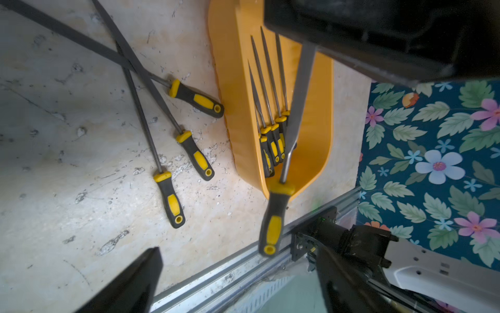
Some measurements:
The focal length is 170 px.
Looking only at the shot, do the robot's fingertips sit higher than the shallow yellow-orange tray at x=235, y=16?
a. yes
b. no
b
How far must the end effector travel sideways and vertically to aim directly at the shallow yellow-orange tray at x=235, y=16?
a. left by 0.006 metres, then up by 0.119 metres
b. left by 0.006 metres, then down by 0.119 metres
a
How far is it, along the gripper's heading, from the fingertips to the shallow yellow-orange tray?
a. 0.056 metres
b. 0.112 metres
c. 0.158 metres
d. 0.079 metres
b
